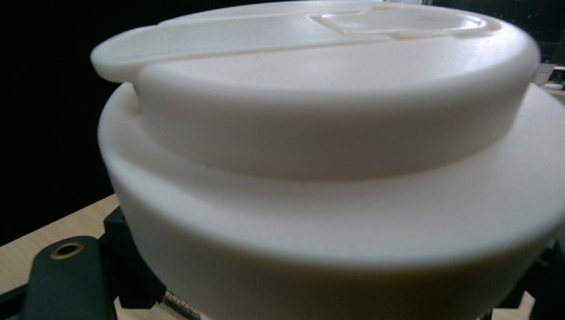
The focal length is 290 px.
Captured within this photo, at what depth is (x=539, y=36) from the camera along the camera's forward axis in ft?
4.565

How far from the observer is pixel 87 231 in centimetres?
45.2

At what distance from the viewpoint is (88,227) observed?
1.513 feet

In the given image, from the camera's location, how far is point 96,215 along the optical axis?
0.490m

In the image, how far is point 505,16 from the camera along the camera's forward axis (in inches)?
55.72

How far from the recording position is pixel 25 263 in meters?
0.391

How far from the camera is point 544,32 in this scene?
4.527 feet

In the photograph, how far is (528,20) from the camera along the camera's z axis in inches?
54.66

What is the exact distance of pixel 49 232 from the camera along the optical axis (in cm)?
44.7
